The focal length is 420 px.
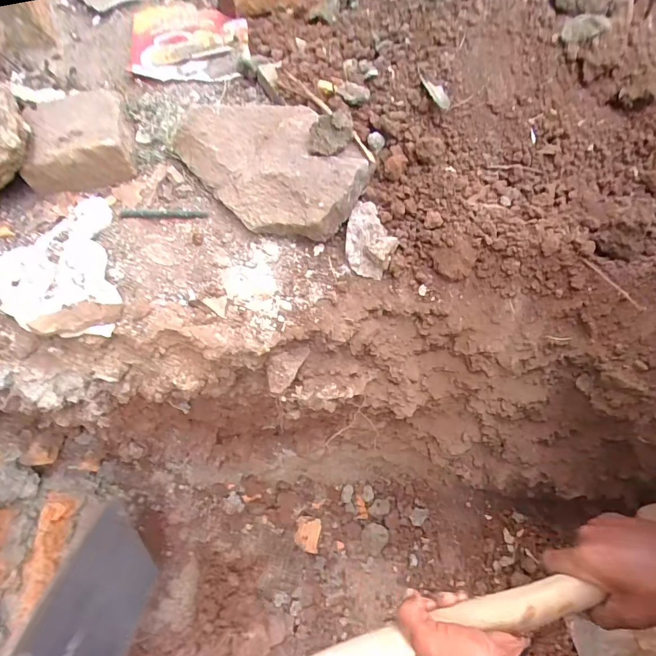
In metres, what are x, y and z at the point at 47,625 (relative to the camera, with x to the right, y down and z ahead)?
(-0.268, 0.285, 0.404)

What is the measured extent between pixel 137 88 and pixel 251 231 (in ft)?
1.032

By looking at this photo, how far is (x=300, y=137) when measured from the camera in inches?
17.82

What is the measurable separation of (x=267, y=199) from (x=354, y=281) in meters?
0.124

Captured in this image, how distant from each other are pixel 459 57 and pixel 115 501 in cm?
78.0

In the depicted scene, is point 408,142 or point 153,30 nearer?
point 408,142

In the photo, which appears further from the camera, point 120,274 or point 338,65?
point 338,65

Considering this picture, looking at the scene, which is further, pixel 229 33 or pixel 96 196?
pixel 229 33

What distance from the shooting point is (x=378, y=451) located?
2.115ft

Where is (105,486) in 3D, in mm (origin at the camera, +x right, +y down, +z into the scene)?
(-351, 250, 665)

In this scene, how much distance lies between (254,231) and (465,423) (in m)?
0.363

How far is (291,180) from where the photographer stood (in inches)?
17.04

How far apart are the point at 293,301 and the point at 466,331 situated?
0.193 meters

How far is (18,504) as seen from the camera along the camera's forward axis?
55.4cm

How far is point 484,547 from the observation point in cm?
58.6

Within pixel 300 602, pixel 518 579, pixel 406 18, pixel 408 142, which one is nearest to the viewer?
pixel 408 142

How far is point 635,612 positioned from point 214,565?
51.9cm

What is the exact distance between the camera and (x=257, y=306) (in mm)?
414

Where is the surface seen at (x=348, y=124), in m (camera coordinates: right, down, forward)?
(0.021, -0.211, 0.434)

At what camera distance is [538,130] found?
1.479 feet

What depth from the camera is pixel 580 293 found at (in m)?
0.409

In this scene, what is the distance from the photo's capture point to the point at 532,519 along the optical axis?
1.879 feet

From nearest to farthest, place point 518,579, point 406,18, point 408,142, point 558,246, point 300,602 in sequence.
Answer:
point 558,246 → point 408,142 → point 406,18 → point 518,579 → point 300,602
